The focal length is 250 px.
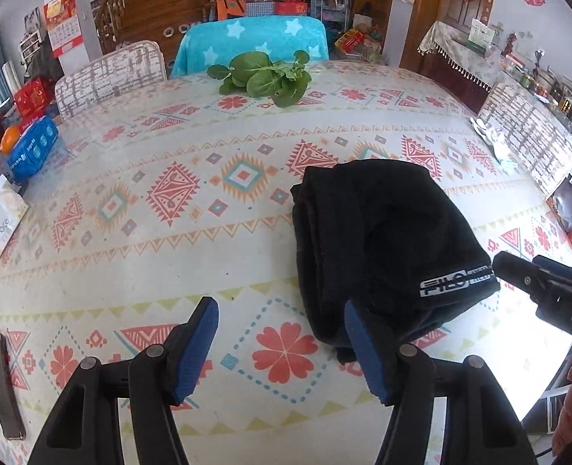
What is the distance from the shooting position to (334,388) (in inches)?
6.90

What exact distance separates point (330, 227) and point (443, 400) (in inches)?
8.16

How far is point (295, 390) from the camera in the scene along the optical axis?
0.572 feet

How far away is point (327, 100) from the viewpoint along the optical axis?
0.426 meters

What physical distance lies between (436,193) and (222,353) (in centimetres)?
25.6

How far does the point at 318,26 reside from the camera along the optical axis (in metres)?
0.553

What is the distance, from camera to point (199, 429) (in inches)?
5.86

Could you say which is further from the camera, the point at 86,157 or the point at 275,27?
the point at 275,27

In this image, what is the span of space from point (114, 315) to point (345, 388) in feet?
0.767

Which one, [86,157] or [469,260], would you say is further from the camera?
[86,157]

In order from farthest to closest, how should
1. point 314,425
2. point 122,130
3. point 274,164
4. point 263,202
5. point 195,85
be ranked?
point 195,85, point 122,130, point 274,164, point 263,202, point 314,425

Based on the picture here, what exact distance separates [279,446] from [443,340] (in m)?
0.185

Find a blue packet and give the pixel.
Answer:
(31, 148)

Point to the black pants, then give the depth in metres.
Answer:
[383, 240], 0.207 metres

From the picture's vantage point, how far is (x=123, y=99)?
46.7cm

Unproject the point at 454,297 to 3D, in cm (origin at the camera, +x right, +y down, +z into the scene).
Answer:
(14.3, 5.4, 16.7)

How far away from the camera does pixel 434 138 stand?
38.3 cm

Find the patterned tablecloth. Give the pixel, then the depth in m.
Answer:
(164, 272), 0.228 m

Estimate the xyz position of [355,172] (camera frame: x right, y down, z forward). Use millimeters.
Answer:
(68, -58, 228)

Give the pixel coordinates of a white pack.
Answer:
(2, 220)

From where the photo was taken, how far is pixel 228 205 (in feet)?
0.906

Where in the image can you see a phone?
(2, 384)
